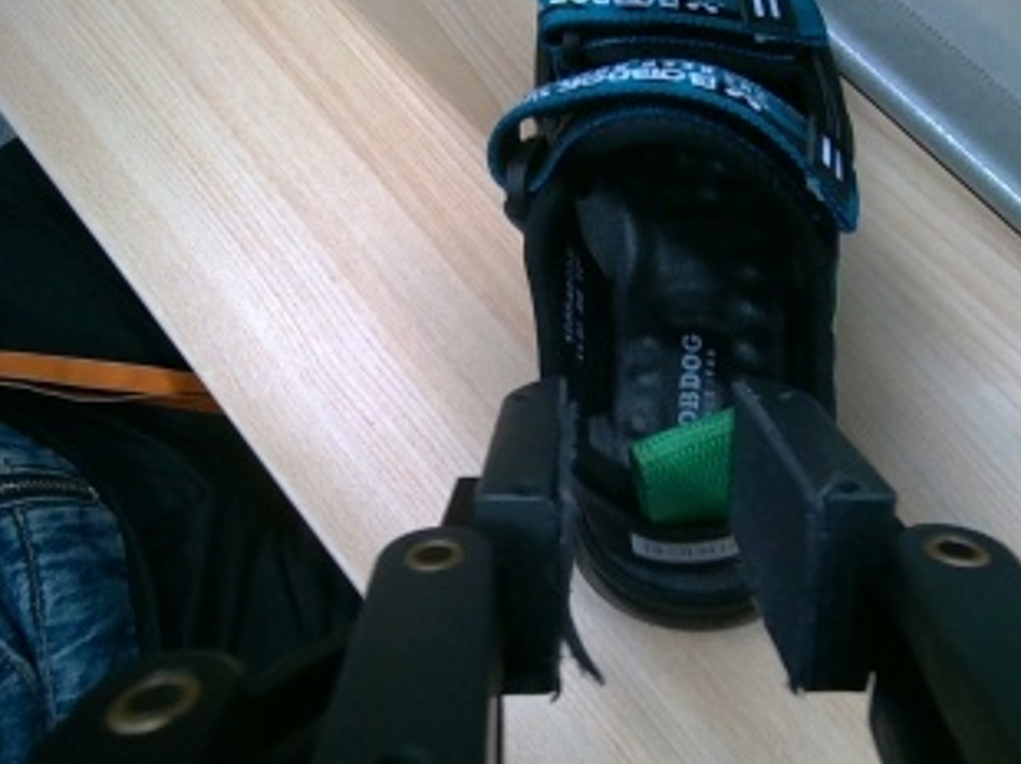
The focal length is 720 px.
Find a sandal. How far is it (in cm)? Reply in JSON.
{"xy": [673, 176], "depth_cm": 19.5}
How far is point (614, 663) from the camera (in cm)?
19.7
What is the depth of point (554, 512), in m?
0.07
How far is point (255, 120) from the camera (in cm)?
23.5
